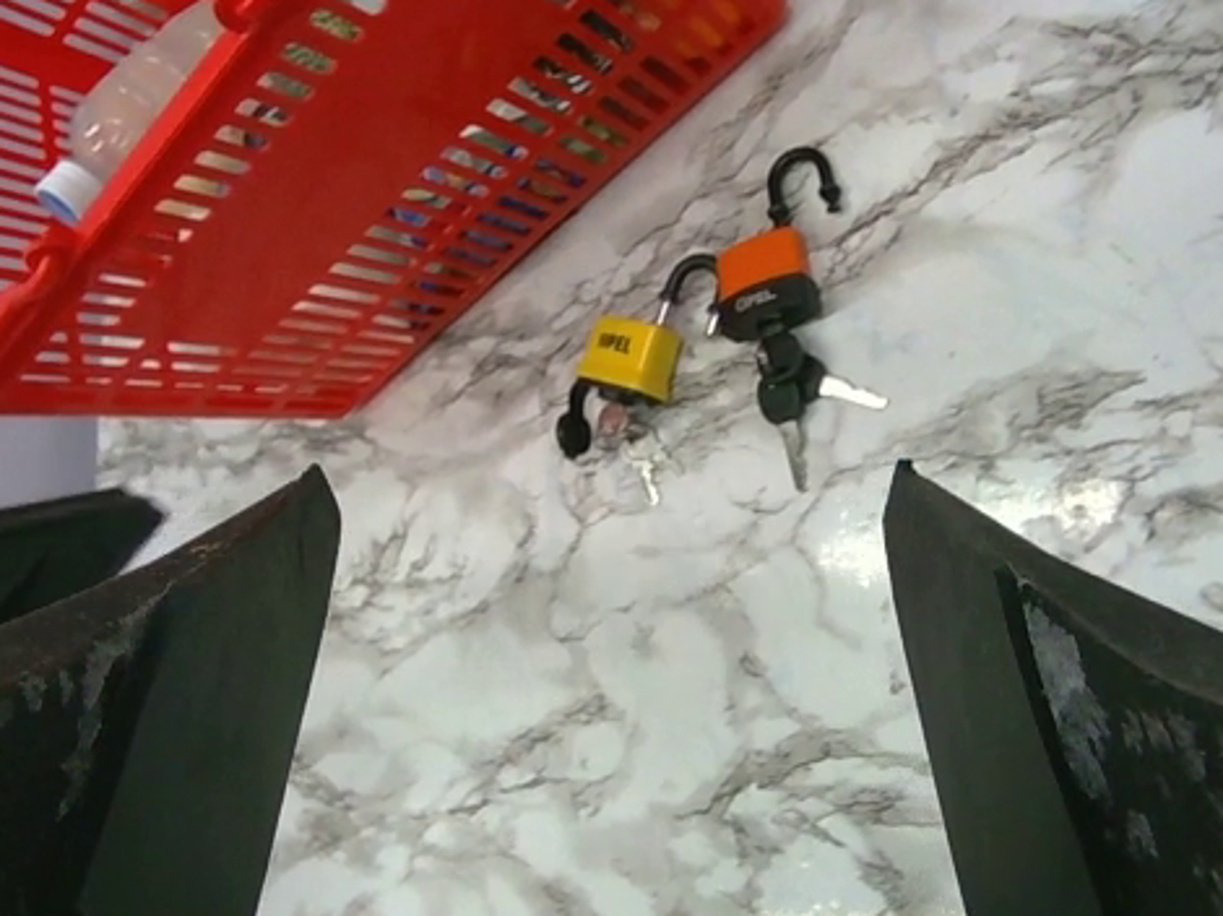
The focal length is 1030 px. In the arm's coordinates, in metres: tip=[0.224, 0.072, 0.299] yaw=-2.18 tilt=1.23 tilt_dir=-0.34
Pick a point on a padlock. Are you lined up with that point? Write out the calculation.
Padlock: at (766, 287)
Where the gripper would land, going straight down: (1116, 588)
Gap right in the picture ≈ -0.125 m
Gap up in the picture ≈ 0.137 m
Picture right, in the arm's axes = (cos(yaw), sin(yaw)) = (cos(-2.18), sin(-2.18)) = (-0.572, -0.820)
Picture up, in the arm's axes = (-sin(yaw), cos(yaw)) = (0.820, -0.572)
Move = gap right * picture right + gap up * picture up = -0.125 * (-0.572, -0.820) + 0.137 * (0.820, -0.572) = (0.184, 0.024) m
Target = tip + move = (0.224, 0.072) + (0.184, 0.024) = (0.408, 0.096) m
Distance to move = sqrt(0.184^2 + 0.024^2) = 0.186 m
Lined up (within 0.02 m)? 0.186 >= 0.02, so no
